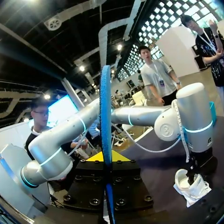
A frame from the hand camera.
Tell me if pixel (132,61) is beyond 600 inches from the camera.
no

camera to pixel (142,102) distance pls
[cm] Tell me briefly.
Pixel (142,102) sits 288.3 centimetres from the camera.

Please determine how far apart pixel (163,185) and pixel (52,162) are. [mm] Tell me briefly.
The segment joining pixel (163,185) and pixel (52,162) has a length of 536 millimetres.

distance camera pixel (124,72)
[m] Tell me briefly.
The distance between the lens and pixel (124,72) is 7.145 metres.

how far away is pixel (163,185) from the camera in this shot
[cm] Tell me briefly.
From the viewpoint of this photo, pixel (163,185) is 35.5 centimetres away.

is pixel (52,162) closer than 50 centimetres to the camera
yes

